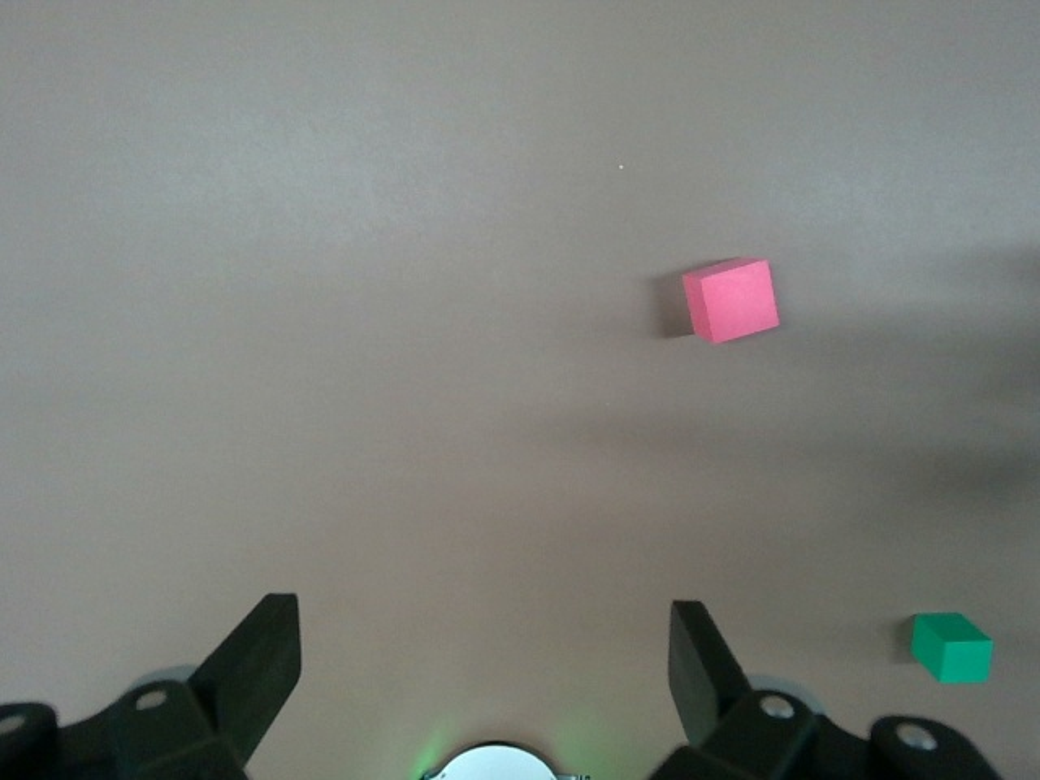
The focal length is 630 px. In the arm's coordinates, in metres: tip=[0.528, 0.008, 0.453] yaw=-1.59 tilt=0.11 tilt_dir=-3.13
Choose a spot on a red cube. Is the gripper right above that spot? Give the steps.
Red cube: pixel (728, 301)
Going straight down, the gripper lands at: (512, 365)
Offset right in the image: about 0.189 m
Offset up in the image: about 0.063 m
Image right, in the arm's axes = (cos(yaw), sin(yaw)) = (cos(-1.59), sin(-1.59)) = (-0.019, -1.000)
Image up, in the arm's axes = (-sin(yaw), cos(yaw)) = (1.000, -0.019)
Move = offset right * image right + offset up * image up = 0.189 * (-0.019, -1.000) + 0.063 * (1.000, -0.019) = (0.059, -0.190) m
Target = tip + move = (0.528, 0.008) + (0.059, -0.190) = (0.587, -0.182) m
Distance to move = sqrt(0.059^2 + (-0.190)^2) = 0.199 m
Lined up (within 0.02 m)? 0.199 >= 0.02, so no
